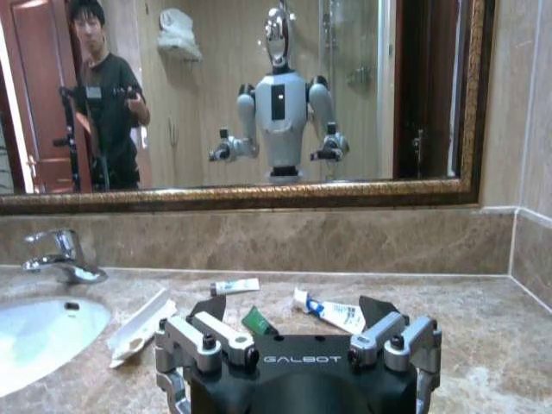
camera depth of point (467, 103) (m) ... 0.571
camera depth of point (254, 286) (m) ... 0.684
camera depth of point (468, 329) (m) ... 0.478
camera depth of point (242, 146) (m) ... 1.541
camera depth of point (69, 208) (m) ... 0.838
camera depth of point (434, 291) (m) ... 0.575
